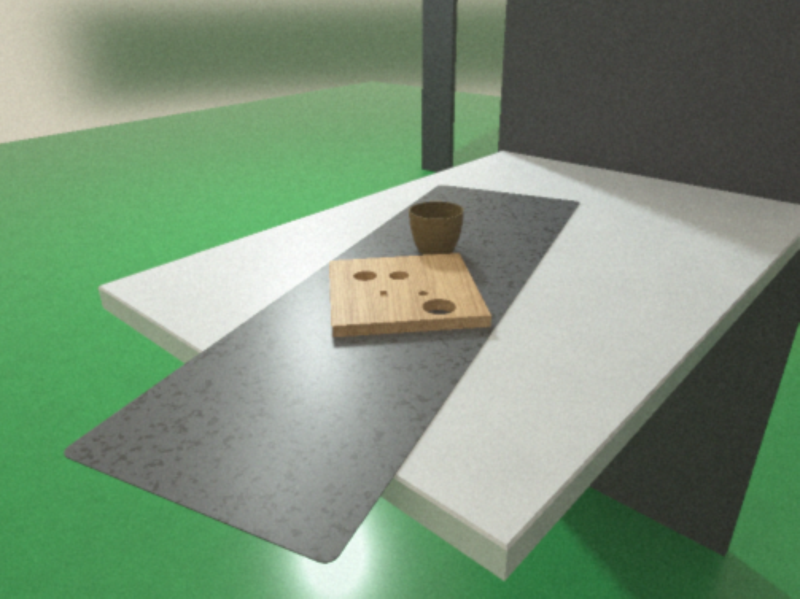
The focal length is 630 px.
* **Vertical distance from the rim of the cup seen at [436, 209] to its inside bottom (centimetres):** 5
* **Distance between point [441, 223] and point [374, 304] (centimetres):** 15
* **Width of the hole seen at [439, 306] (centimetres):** 3
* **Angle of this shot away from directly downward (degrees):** 63
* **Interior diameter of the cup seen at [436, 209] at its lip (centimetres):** 6
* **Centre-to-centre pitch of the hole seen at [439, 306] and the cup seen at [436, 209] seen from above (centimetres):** 17
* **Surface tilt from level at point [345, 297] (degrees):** 0
